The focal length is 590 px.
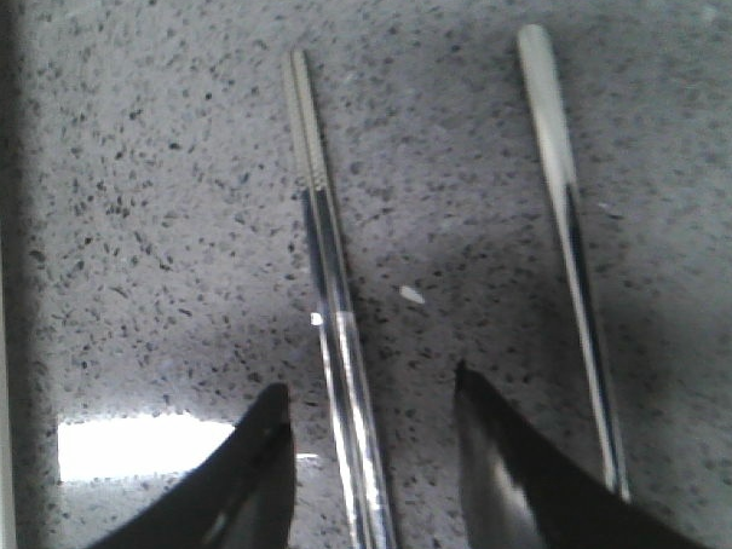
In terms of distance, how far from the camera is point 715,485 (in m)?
0.171

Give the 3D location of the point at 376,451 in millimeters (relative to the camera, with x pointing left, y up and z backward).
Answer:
(-3, -50, -169)

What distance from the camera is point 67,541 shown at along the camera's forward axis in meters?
0.168

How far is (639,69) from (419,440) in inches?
4.87

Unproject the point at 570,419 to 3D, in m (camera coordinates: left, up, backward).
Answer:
(-0.058, -0.041, -0.171)

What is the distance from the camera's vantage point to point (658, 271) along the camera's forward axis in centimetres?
17.2

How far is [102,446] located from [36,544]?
3.2cm

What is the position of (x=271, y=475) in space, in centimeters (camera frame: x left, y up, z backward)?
(1.5, -3.1, -9.4)

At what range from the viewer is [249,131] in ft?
0.557

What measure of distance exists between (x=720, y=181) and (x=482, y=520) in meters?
0.129

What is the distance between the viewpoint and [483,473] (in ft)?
0.315

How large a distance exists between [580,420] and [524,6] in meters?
0.119

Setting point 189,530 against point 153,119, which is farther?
point 153,119

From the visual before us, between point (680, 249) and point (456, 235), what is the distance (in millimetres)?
64

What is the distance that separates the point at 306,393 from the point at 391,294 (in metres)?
0.037

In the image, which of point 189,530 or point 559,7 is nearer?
point 189,530

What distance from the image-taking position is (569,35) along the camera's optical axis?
17.2 centimetres

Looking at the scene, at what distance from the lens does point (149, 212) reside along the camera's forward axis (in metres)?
0.169

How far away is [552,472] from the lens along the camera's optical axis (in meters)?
0.080

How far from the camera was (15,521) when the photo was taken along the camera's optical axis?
0.168m
